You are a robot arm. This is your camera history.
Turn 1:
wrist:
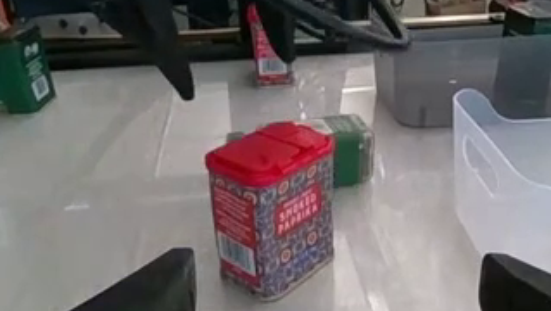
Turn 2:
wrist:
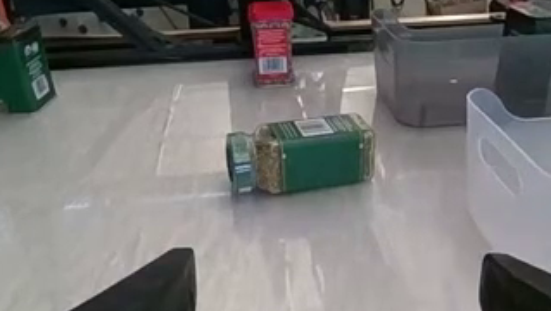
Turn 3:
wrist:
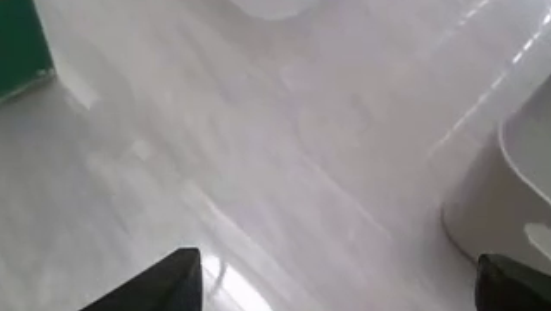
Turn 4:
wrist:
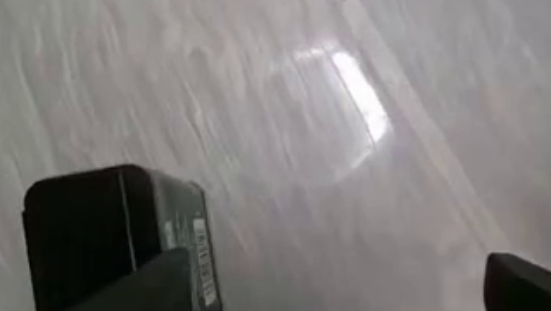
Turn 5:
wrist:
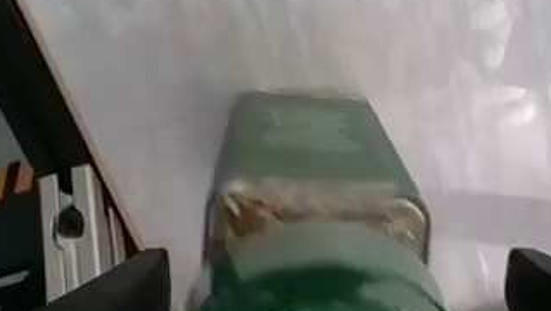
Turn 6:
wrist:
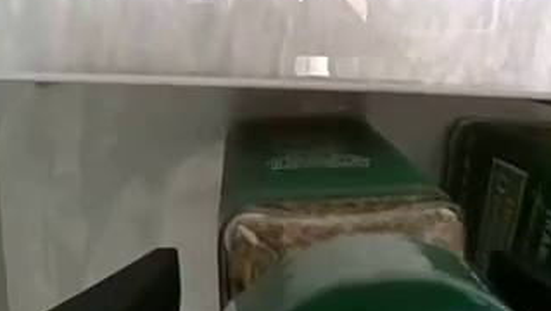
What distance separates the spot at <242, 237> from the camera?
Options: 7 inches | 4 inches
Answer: 4 inches
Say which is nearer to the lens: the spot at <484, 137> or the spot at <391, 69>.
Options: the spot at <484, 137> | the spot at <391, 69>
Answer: the spot at <484, 137>
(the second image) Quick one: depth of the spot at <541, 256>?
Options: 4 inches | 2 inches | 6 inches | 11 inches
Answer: 11 inches
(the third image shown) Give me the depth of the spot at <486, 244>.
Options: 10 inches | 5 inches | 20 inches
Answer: 10 inches
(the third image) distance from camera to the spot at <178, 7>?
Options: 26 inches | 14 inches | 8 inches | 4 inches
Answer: 14 inches
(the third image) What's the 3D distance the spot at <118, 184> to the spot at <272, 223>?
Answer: 3 inches.
